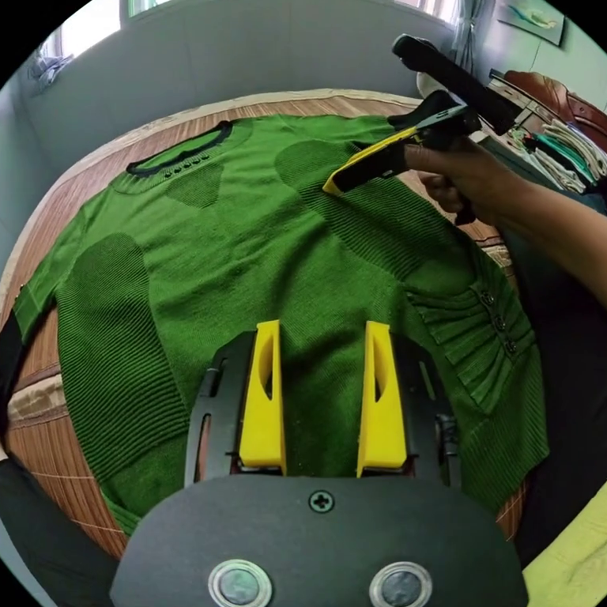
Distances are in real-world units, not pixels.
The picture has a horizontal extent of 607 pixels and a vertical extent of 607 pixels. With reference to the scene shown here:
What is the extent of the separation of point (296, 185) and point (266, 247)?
118 millimetres

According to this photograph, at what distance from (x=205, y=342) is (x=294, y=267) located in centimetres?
10.5

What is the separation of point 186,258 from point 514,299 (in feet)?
1.266

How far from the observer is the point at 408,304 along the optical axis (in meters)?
0.178

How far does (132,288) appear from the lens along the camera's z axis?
210mm

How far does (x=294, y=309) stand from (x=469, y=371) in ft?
0.549

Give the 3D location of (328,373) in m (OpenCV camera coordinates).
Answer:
(0.018, 0.051, 0.158)

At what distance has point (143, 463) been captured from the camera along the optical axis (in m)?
0.132

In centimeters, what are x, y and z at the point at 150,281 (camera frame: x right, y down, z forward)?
(-16.6, -2.7, 21.2)

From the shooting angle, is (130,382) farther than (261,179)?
No

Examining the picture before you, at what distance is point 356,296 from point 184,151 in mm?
435

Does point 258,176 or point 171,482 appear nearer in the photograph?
point 171,482

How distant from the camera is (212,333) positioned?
18.0 centimetres

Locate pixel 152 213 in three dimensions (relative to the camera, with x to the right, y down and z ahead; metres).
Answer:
(-0.219, -0.134, 0.271)

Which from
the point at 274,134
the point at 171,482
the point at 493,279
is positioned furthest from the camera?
the point at 274,134

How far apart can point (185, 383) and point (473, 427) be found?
25.0cm

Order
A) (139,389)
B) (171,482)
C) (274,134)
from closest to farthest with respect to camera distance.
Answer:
(171,482)
(139,389)
(274,134)

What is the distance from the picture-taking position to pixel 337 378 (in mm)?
156

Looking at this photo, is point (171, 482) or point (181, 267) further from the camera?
point (181, 267)

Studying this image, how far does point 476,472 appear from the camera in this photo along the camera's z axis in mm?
123

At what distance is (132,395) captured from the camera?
15.4 cm

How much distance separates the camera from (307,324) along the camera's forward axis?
0.178 meters

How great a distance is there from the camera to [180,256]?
227mm
